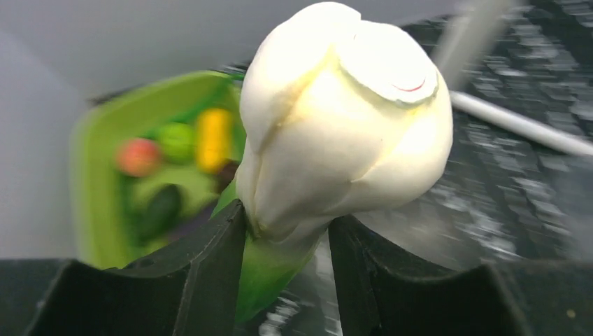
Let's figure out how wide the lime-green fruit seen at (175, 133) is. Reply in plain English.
Measured across, the lime-green fruit seen at (175, 133) comes to 54 millimetres.
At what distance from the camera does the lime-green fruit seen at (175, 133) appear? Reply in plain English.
The estimated depth of the lime-green fruit seen at (175, 133) from the camera is 484 millimetres.
